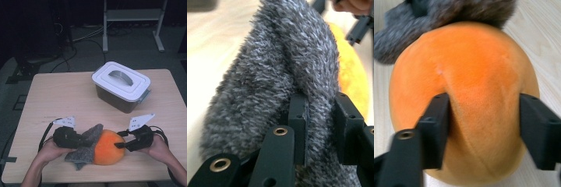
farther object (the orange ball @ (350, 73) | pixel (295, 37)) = the orange ball @ (350, 73)
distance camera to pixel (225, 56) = 23 centimeters
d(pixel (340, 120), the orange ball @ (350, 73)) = 6 centimeters
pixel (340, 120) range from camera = 8 centimeters
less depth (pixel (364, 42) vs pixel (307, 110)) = pixel (307, 110)
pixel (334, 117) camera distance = 9 centimeters
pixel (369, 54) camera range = 33 centimeters
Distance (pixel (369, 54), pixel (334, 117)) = 31 centimeters
